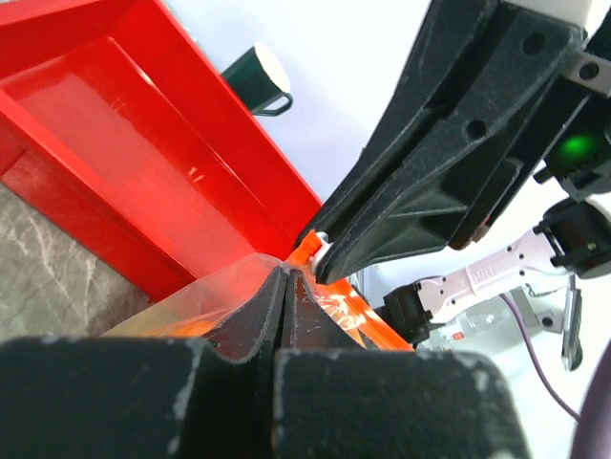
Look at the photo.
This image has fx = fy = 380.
Q: Camera-to-spot at x=71, y=105 range? Reply in plain English.
A: Approximately 35.6 centimeters.
Q: What's the range from the camera to the spot at x=345, y=215? Reply in plain English.
A: About 14.7 centimeters from the camera.
Q: quick q: the spot at x=163, y=260 farther from cam than the spot at x=558, y=338?
A: no
Q: Compute the depth of the spot at x=255, y=51 in camera coordinates. Reply in plain English.
A: The camera is 53.0 centimeters from the spot at x=255, y=51.
Q: Tell me the distance from the camera to the spot at x=211, y=196. Reply in plain English.
A: Estimated at 48.5 centimeters.
Q: depth from camera for the spot at x=291, y=90
Reply in plain English.
A: 72.5 centimeters from the camera.
Q: What distance is there between the spot at x=345, y=215 and the spot at x=255, y=51? Reply in plain English.
A: Straight line: 46.6 centimeters.
